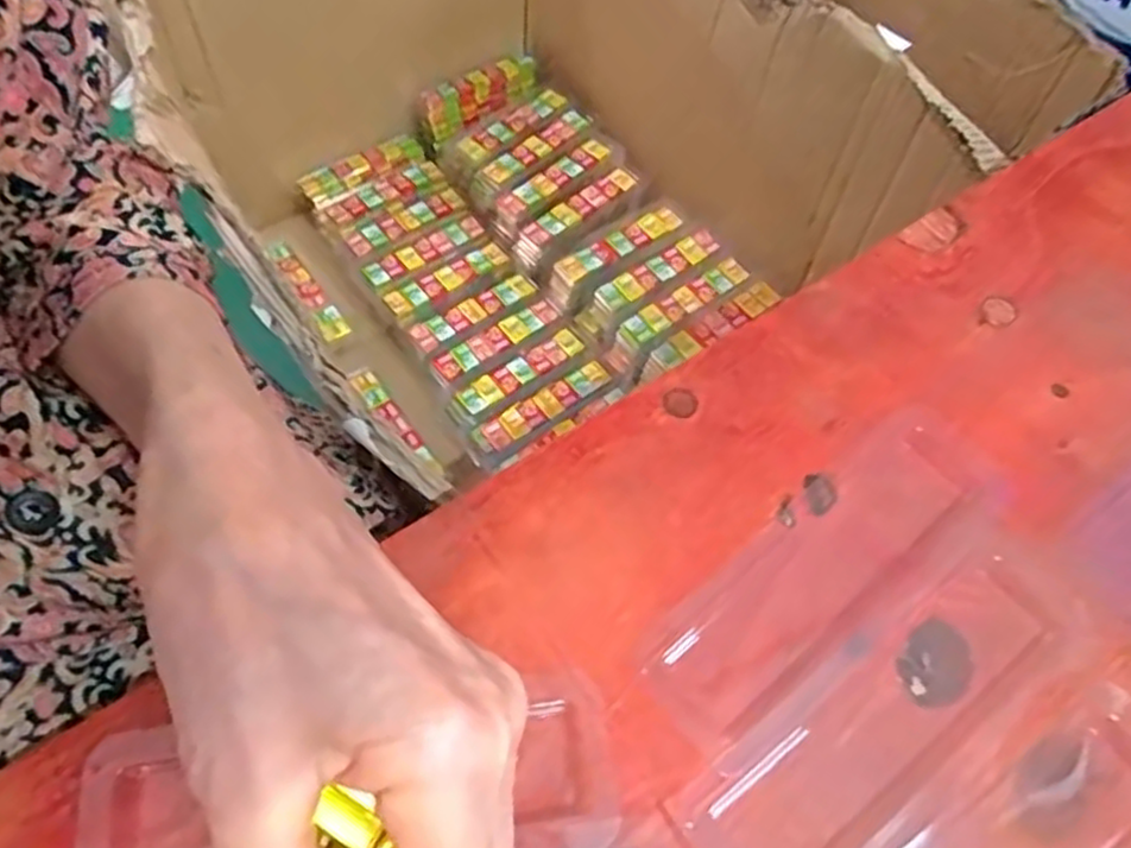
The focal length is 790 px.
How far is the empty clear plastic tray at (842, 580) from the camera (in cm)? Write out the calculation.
Edges: (676, 723), (959, 440)
True size ≈ 12.8 cm
Size in pixels = √((959 - 676)² + (723 - 440)²) = 400 px
Distance = focal length × true size / size in pixels = 790 × 12.8 / 400 = 25.3 cm
